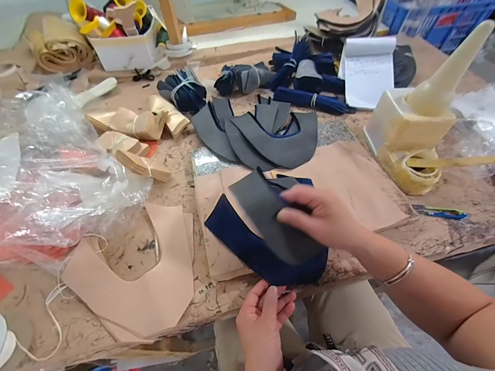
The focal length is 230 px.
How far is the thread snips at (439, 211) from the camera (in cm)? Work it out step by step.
Opposite edges: (413, 209), (467, 215)
Actual size ≈ 10.7 cm
Size in the image = sqrt((467 - 413)^2 + (215 - 209)^2) = 54 px
Depth = focal length * actual size / size in the image = 230 * 10.7 / 54 = 45.6 cm
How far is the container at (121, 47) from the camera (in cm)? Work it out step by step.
Opposite edges: (90, 43), (157, 23)
Actual size ≈ 23.1 cm
Size in the image = sqrt((157 - 90)^2 + (43 - 23)^2) = 70 px
Depth = focal length * actual size / size in the image = 230 * 23.1 / 70 = 75.9 cm
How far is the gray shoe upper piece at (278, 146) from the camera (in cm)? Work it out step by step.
Opposite edges: (230, 141), (317, 141)
Actual size ≈ 21.5 cm
Size in the image = 317 - 230 = 87 px
Depth = focal length * actual size / size in the image = 230 * 21.5 / 87 = 56.8 cm
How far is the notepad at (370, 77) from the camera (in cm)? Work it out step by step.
Opposite edges: (367, 37), (366, 110)
Actual size ≈ 20.8 cm
Size in the image = sqrt((367 - 366)^2 + (110 - 37)^2) = 73 px
Depth = focal length * actual size / size in the image = 230 * 20.8 / 73 = 65.5 cm
